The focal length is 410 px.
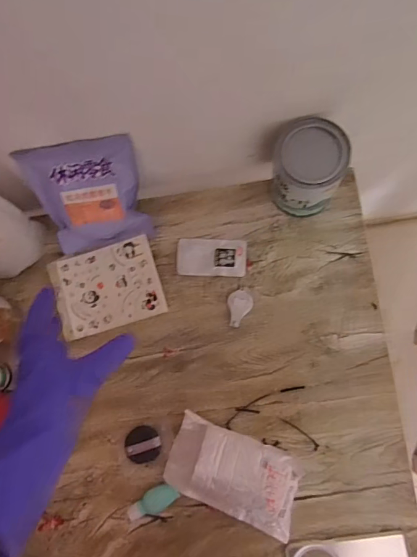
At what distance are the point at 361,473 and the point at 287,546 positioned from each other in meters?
0.148

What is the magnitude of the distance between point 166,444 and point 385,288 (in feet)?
3.079

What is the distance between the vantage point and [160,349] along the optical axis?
2.125ft

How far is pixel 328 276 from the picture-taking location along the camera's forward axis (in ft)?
2.106

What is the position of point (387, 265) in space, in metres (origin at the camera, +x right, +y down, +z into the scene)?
(0.560, -0.039, 1.293)

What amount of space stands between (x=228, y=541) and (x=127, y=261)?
44.8 centimetres

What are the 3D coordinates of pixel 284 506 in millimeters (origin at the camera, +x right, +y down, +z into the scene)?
(103, 308, 560)

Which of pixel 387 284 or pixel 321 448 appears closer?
pixel 321 448

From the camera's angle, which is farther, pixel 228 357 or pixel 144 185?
pixel 144 185

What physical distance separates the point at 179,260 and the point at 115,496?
36.6 cm

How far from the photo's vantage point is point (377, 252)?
52.79 inches

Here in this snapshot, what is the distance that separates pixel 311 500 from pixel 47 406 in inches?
17.05

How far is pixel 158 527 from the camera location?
0.605 m

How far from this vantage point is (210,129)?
3.551 feet

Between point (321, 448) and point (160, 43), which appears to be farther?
point (160, 43)

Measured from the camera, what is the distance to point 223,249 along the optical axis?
2.151 ft

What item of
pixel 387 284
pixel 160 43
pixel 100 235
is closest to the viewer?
pixel 100 235

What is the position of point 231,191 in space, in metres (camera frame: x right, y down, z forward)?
(0.038, -0.144, 0.687)

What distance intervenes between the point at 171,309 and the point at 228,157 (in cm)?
59.0

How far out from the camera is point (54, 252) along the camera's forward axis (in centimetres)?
72.2

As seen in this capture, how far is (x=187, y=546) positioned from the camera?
60.5 cm

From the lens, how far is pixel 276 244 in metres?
0.653

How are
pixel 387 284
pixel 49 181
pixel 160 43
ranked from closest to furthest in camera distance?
1. pixel 49 181
2. pixel 160 43
3. pixel 387 284
